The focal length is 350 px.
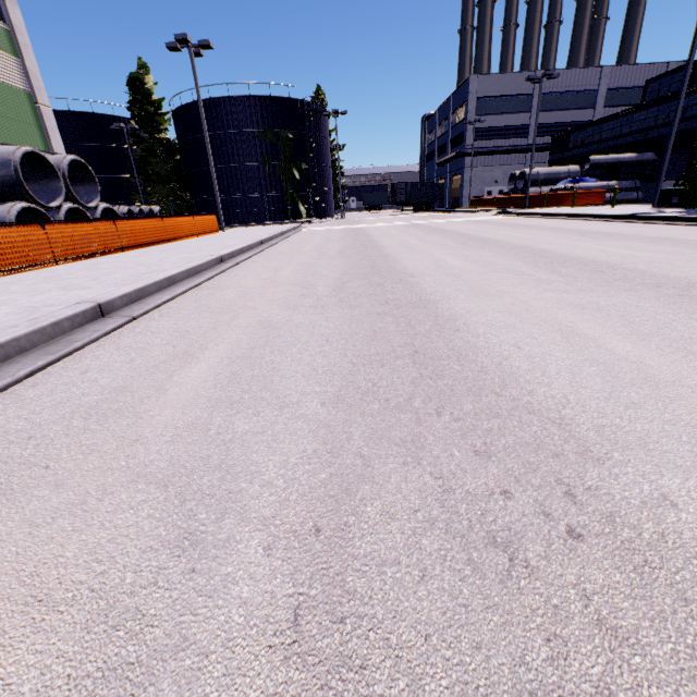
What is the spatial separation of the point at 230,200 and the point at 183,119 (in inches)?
378

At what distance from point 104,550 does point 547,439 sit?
87.0 inches

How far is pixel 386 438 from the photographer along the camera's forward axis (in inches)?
80.2

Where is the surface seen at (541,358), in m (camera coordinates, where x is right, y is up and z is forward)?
(1.61, -0.09, 2.90)

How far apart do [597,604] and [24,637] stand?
1.90m

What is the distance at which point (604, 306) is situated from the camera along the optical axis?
13.5 feet

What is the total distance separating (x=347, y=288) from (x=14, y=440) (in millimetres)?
4530

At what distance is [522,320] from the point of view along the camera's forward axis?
3.82m

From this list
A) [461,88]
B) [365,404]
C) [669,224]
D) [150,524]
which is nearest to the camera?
[150,524]

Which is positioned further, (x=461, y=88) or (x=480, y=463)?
(x=461, y=88)

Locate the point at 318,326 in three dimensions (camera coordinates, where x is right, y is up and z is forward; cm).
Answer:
(-35, 26, 407)

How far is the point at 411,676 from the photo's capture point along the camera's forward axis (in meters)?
1.00

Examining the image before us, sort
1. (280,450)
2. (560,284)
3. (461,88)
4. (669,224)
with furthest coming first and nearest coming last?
(461,88), (669,224), (560,284), (280,450)

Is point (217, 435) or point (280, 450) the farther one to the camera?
point (217, 435)

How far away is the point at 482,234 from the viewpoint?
1324cm

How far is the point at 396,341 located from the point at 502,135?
175 ft

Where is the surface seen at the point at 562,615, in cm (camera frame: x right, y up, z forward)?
(69, -86, 113)

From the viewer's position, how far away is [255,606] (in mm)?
1211

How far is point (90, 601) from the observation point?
49.5 inches

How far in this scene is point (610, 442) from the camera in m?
1.89

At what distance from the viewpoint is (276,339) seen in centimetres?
374

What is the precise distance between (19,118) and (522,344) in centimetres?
2752

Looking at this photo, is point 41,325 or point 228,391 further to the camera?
point 41,325
